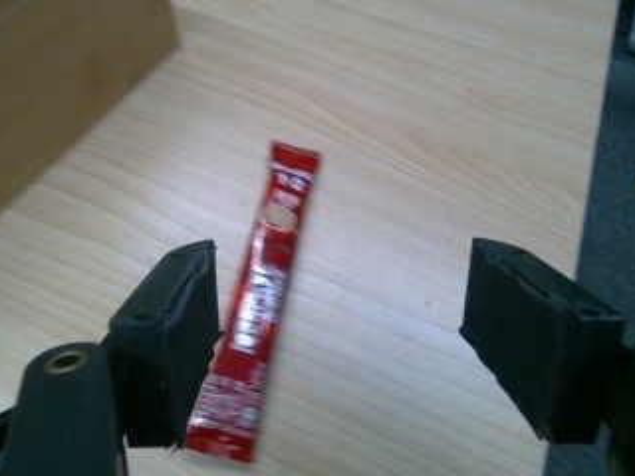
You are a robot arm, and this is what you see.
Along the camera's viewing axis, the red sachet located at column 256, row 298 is 7.1 in out.
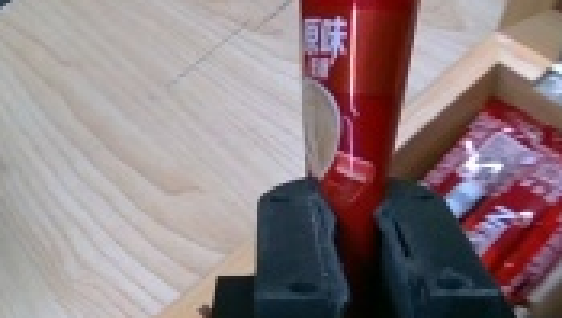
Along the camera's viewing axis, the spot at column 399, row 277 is 3.2 in out.
